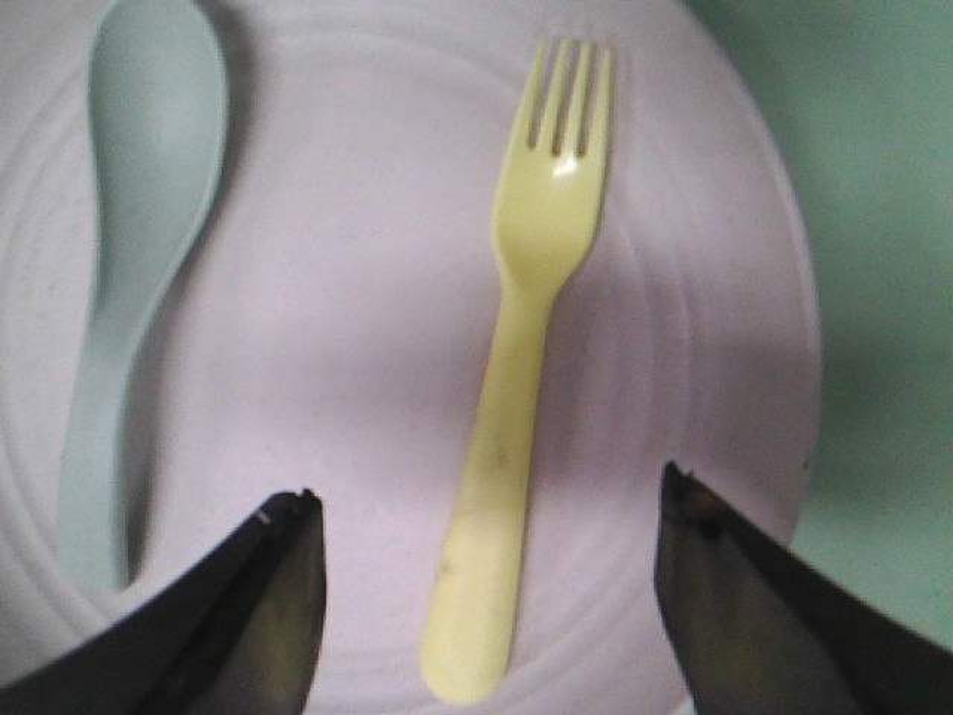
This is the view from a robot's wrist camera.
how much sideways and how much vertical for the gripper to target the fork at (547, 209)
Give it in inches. Right by 0.6 in, up by 1.5 in
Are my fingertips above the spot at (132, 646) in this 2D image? Yes
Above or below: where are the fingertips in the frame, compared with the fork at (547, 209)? Below
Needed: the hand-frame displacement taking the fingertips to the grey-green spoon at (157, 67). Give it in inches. Left by 3.1 in, up by 2.7 in, forward by 3.5 in
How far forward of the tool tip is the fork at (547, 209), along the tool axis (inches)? Around 3.0 in
